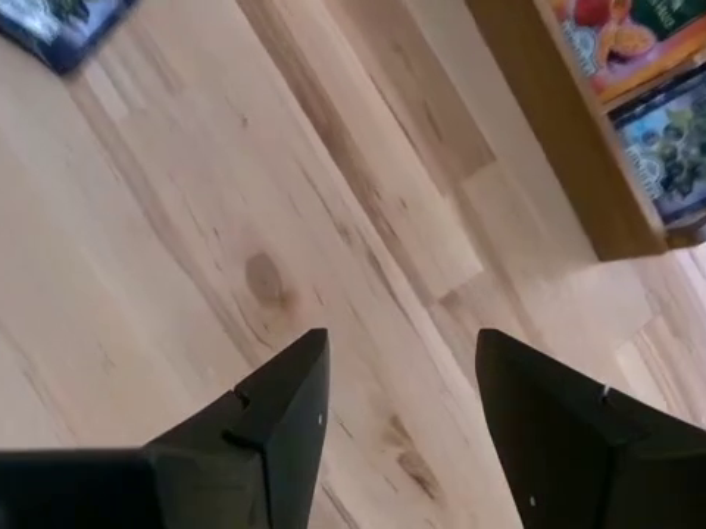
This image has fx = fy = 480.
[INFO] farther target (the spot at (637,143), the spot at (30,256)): The spot at (637,143).
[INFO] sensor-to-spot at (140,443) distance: 225 millimeters.
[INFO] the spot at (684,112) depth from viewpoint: 247 millimeters.
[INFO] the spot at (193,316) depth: 236 millimeters.
